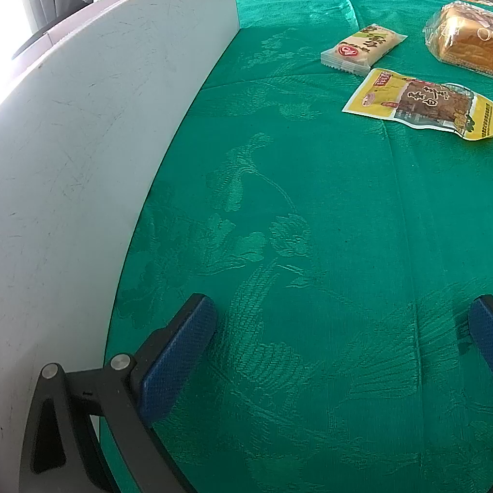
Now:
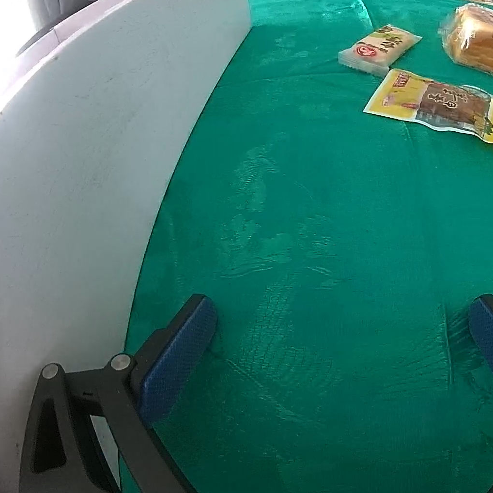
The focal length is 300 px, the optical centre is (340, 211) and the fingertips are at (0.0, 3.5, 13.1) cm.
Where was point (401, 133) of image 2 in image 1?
[378, 132]
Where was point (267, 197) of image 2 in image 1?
[243, 196]
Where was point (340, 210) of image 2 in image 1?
[313, 209]
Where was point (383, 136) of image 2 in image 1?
[361, 135]
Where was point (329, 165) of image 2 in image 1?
[305, 165]
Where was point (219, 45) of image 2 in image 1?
[208, 46]
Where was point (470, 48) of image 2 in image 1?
[454, 45]
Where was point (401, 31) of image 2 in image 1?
[385, 31]
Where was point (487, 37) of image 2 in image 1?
[472, 34]
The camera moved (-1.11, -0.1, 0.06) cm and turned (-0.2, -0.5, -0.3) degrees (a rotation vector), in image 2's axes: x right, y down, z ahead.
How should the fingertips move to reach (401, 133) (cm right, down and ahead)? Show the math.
Match in image 1: (378, 132)
Lens distortion: small
Without the rotation = (378, 132) rotated by (0.2, 0.5, 0.3) degrees = (381, 131)
Disparity in x = 381 - 401 = -20 px
Pixels from centre = 381 - 340 = 41 px
Depth = (focal length * move right - pixels from centre * move ahead) / disparity = (300 * (-1.11) - 41 * 0.06) / (-20) = (-333 - 2.46) / (-20) = -335.46 / (-20) = 16.8 cm
Right of the camera ~ 3.5 cm
Down from the camera ~ -4.5 cm
Offset = (right, down, depth) - fingertips = (3.5, -4.5, 16.8) - (0.0, 3.5, 13.1) = (3.5, -8.0, 3.7) cm
Is that point where the fingertips would close? no
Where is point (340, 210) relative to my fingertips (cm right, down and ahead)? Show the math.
Match in image 1: (313, 209)
Lens distortion: small
Without the rotation = (313, 209) rotated by (0.2, 0.5, 0.3) degrees = (316, 208)
Disparity in x = 316 - 340 = -24 px
Pixels from centre = 316 - 340 = -24 px
Depth = (focal length * move right - pixels from centre * move ahead) / disparity = (300 * (-1.11) - (-24) * 0.06) / (-24) = (-333 - (-1.44)) / (-24) = -331.56 / (-24) = 13.8 cm
Right of the camera = (x - centre x) * depth / focal length = (340 - 340) * 13.8 / 300 = 0.0 cm
Down from the camera = (y - centre y) * depth / focal length = (210 - 211) * 13.8 / 300 = 0.0 cm
Offset = (right, down, depth) - fingertips = (0.0, 0.0, 13.8) - (0.0, 3.5, 13.1) = (0.0, -3.5, 0.7) cm
Is that point where the fingertips would close? no
